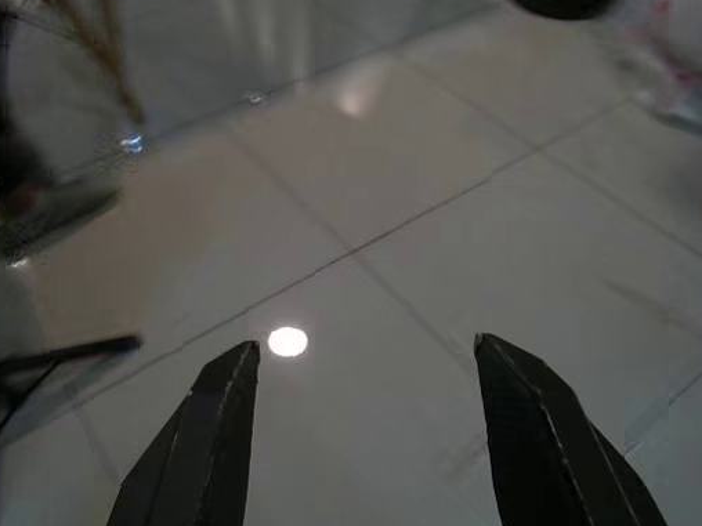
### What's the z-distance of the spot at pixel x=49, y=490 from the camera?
77.7 centimeters

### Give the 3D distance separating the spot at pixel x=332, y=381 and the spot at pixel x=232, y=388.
82.5 centimeters

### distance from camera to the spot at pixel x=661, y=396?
90.1 centimeters

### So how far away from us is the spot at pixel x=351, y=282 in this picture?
101.7 centimeters

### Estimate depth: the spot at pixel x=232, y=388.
8.5 centimeters

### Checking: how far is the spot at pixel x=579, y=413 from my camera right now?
8.3 centimeters

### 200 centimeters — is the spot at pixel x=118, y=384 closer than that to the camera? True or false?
true

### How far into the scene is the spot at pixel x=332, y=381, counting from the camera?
89.2 centimeters

